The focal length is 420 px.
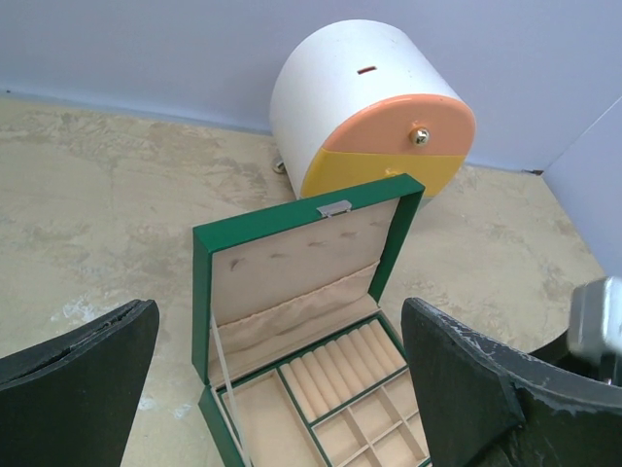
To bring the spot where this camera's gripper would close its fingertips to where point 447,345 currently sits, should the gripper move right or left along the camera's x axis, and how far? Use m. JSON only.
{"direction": "right", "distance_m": 0.046}

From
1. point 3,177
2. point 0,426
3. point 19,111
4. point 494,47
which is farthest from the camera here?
point 494,47

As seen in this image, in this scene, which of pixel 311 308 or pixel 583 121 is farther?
pixel 583 121

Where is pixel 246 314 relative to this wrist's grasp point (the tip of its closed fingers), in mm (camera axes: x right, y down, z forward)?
(-49, 49, 241)

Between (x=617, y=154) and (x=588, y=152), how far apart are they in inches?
2.45

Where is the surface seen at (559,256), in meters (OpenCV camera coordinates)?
(0.465, 0.043, 0.790)

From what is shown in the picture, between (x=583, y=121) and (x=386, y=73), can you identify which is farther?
(x=583, y=121)

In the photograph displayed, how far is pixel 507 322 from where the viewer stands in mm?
643

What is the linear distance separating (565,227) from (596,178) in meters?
0.121

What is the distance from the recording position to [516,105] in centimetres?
80.2

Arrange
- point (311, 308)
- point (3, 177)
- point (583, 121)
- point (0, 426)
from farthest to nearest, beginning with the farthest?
point (583, 121)
point (3, 177)
point (311, 308)
point (0, 426)

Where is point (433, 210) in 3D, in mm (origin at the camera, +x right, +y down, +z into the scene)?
(218, -40, 749)

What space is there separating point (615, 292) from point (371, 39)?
40.5cm

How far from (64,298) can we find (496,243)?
673 mm

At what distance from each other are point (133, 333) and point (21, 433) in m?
0.051

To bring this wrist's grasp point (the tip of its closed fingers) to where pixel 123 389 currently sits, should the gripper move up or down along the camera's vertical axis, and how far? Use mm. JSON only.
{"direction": "down", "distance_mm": 18}

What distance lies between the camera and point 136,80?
2.101ft

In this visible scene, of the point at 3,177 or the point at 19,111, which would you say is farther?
the point at 19,111

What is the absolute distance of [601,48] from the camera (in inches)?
28.80

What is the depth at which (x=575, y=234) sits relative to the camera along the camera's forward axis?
2.791 ft

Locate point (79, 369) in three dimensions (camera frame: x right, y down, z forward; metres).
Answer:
(-0.053, 0.031, 0.093)

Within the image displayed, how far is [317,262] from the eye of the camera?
405mm

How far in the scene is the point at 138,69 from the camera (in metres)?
0.626

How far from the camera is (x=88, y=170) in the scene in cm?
56.0

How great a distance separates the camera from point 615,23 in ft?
2.284

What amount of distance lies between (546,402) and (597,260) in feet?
3.037

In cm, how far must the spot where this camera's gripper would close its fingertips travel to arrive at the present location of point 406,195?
27.3
